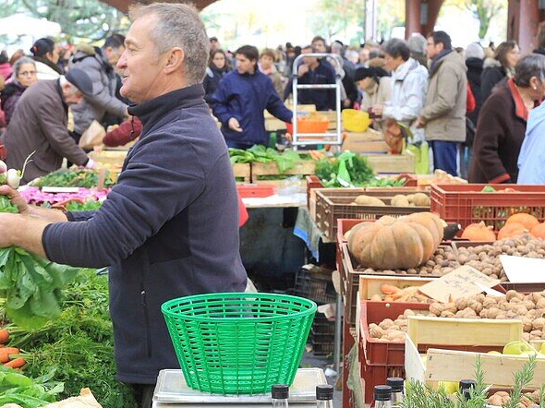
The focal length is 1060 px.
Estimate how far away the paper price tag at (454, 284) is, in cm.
484.8
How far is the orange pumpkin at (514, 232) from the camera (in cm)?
610.9
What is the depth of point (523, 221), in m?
6.273
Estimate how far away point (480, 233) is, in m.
6.145
